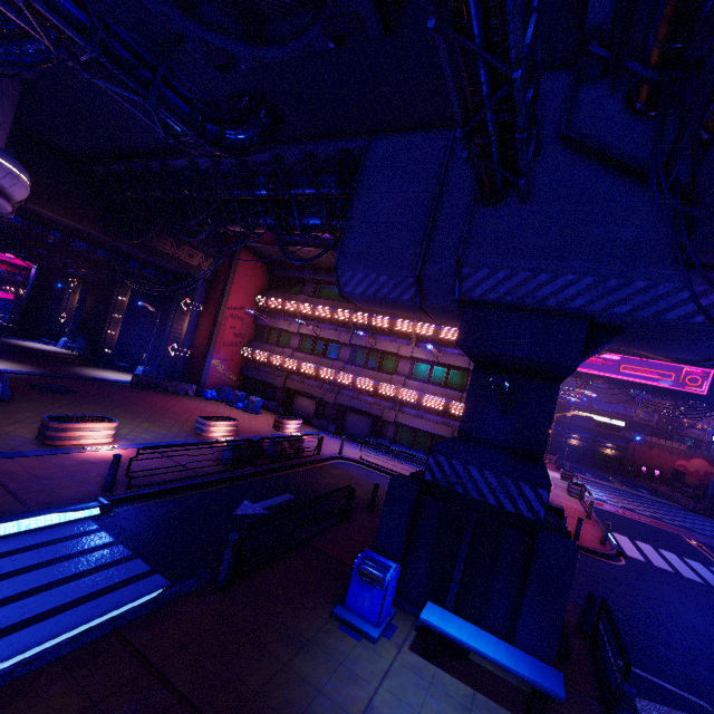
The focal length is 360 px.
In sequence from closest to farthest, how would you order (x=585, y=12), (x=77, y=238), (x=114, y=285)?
(x=585, y=12) < (x=77, y=238) < (x=114, y=285)

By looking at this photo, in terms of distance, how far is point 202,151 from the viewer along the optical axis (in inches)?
409

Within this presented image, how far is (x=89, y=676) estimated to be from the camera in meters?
4.92

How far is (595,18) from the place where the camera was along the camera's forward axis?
6523 mm

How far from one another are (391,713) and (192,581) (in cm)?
437

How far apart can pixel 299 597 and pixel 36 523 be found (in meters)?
6.13

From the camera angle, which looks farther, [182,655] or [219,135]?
[219,135]

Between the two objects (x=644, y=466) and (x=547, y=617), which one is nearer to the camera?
(x=547, y=617)

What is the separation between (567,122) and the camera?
778 centimetres

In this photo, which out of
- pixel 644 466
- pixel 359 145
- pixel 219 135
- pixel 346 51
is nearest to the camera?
pixel 346 51

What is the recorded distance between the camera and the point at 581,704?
6.67m

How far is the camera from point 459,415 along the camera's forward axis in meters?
23.1

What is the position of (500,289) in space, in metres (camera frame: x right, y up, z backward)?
(3.34, 1.57, -8.33)

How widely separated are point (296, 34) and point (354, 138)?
437 cm

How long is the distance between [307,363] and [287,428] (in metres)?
6.61

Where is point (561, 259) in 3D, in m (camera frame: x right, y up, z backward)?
(4.25, 2.03, -7.42)

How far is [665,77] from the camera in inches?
234

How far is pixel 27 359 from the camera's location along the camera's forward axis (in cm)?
2569

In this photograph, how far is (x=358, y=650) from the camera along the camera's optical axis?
6590 mm

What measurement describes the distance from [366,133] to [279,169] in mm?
3944

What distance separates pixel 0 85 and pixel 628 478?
7148 cm

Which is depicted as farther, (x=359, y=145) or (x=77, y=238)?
(x=77, y=238)

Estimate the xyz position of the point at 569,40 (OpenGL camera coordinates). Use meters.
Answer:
(4.40, 6.54, -7.38)
